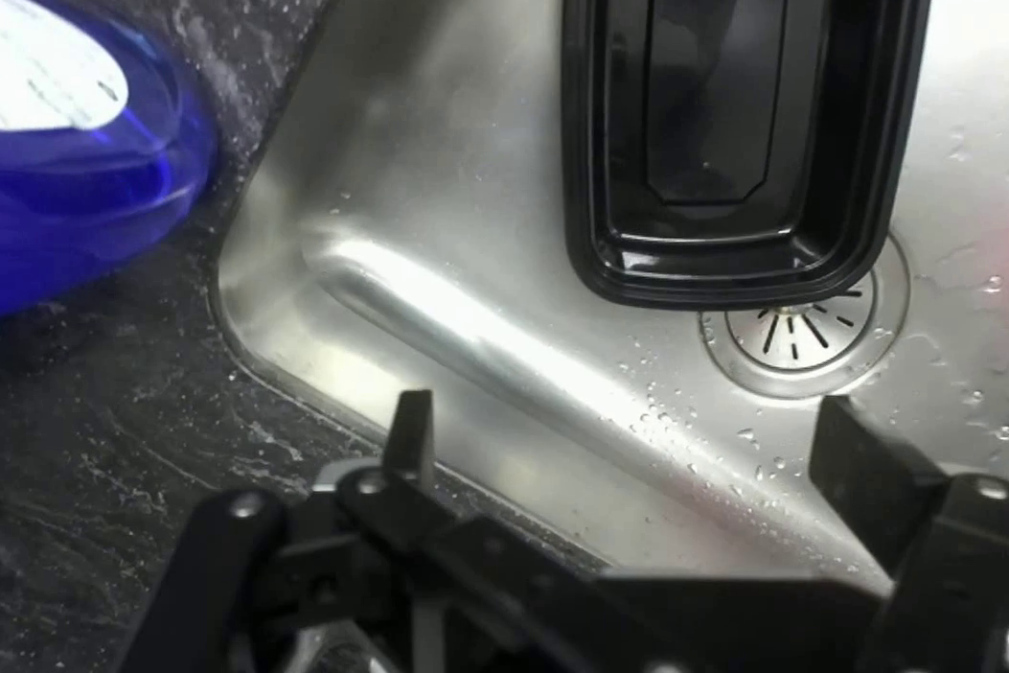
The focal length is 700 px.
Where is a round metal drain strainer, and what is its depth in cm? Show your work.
Pixel: (793, 350)
Edge pixels: (722, 370), (907, 298)
Span in pixels = √((907 - 722)² + (370 - 298)²) = 199 px
Physical span ≈ 10.7 cm
Depth = focal length × physical span / span in pixels = 700 × 10.7 / 199 = 37.6 cm
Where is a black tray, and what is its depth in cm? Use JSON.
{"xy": [739, 81], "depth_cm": 35.3}
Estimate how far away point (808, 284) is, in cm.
34.0
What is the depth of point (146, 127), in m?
0.188
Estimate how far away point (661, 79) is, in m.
0.354
